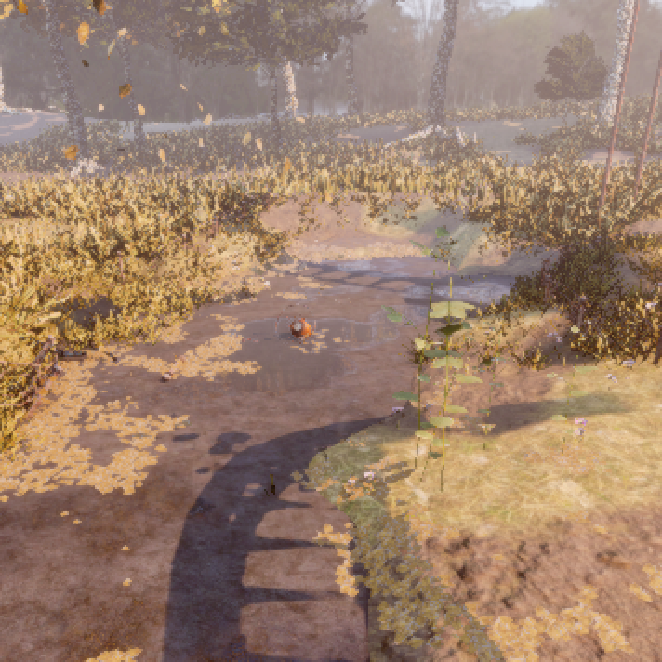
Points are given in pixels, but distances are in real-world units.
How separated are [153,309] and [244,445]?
28.0 ft

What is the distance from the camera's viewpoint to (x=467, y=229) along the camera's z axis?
2400 cm

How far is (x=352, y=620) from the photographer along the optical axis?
5.85m

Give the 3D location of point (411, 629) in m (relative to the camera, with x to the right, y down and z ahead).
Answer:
(0.77, 2.87, 5.45)

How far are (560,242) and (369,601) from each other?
60.7 feet

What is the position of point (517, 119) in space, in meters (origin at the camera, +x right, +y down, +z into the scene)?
(16.41, -18.39, 57.51)

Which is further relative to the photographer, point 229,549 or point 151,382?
point 151,382

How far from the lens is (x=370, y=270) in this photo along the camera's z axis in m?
21.8

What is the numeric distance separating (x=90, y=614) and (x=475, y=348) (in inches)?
374

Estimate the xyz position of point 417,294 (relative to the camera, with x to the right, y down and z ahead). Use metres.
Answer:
(2.54, -0.98, 18.51)

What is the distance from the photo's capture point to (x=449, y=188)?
3009 cm

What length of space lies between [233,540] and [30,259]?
13.8m

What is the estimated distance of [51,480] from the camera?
27.4 ft

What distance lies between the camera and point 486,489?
303 inches

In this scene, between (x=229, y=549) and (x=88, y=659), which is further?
(x=229, y=549)

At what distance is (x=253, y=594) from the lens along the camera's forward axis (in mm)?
6179

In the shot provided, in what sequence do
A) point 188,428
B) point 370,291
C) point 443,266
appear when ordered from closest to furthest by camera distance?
point 188,428
point 370,291
point 443,266

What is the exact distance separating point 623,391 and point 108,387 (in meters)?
9.44

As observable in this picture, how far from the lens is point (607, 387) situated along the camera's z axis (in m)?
10.4

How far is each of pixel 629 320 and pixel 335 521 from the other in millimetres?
7714

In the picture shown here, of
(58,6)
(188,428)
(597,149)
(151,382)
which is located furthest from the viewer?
(58,6)

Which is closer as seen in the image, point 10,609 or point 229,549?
point 10,609

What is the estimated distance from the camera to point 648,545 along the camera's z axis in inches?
251
